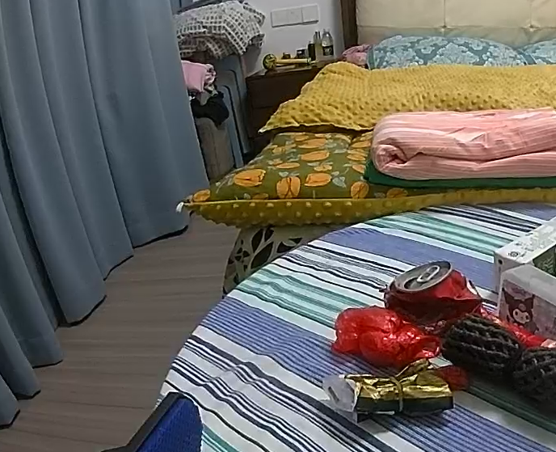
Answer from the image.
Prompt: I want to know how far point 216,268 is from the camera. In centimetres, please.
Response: It's roughly 167.0 cm from the lens.

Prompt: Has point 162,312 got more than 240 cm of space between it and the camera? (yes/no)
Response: no

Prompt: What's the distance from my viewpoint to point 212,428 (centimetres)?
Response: Maybe 36.9 cm.

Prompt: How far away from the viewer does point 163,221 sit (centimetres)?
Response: That's 194.2 cm.

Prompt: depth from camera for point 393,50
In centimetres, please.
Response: The depth is 209.5 cm.

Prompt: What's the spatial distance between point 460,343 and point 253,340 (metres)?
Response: About 0.205 m, straight-line.

